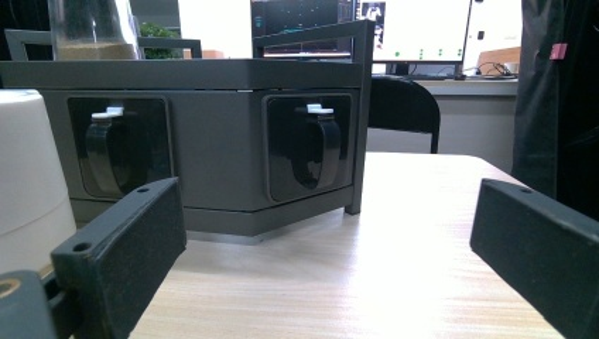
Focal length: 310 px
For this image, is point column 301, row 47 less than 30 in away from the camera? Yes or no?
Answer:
No
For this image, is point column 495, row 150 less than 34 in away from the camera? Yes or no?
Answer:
No
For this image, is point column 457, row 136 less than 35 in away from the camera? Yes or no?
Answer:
No
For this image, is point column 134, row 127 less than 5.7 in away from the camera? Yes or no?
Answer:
No
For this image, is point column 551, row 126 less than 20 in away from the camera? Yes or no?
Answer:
No
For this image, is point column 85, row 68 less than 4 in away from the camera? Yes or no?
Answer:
No
